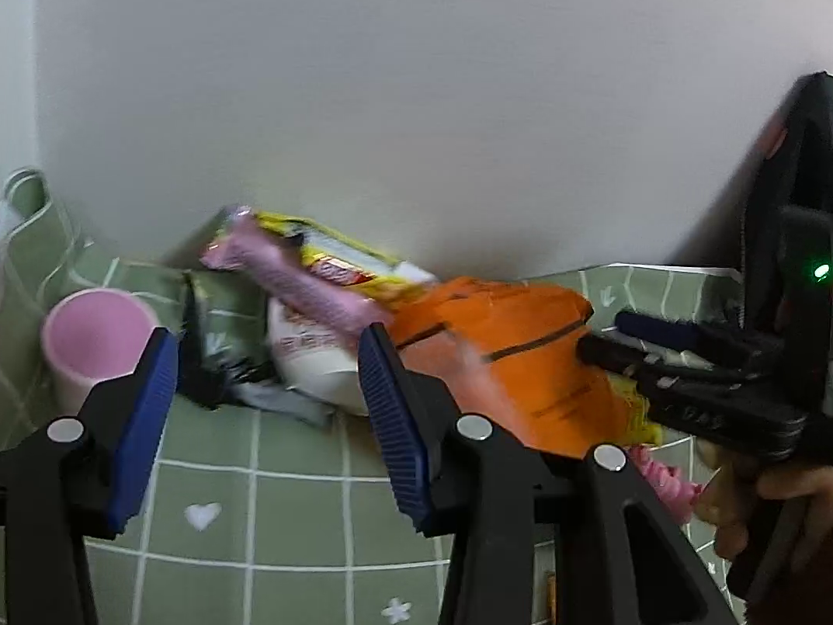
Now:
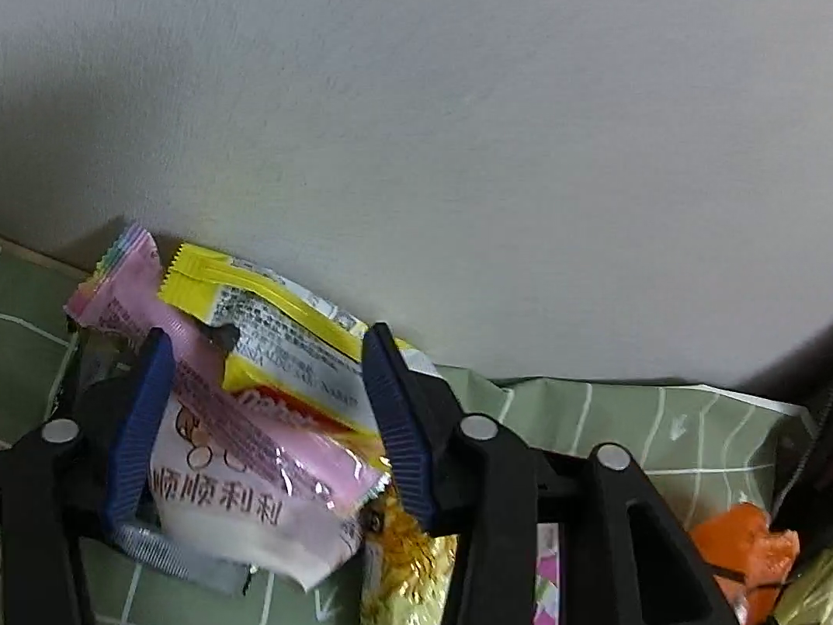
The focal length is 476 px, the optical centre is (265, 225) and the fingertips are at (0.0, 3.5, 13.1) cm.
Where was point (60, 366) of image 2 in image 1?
[179, 313]
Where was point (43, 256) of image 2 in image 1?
[144, 261]
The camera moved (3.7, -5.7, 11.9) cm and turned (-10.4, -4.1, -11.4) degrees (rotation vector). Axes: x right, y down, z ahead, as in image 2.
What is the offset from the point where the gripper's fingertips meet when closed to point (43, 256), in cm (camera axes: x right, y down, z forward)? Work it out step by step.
In image 1: (144, 261)
Lens distortion: too large to triangulate
Estimated depth: about 17.1 cm
Right of the camera: about -8.7 cm
Down from the camera: about 1.2 cm
From the fingertips = (right, down, depth) - fingertips = (-8.7, 1.2, 17.1) - (0.0, 3.5, 13.1) = (-8.7, -2.3, 4.0) cm
Between the fingers? no
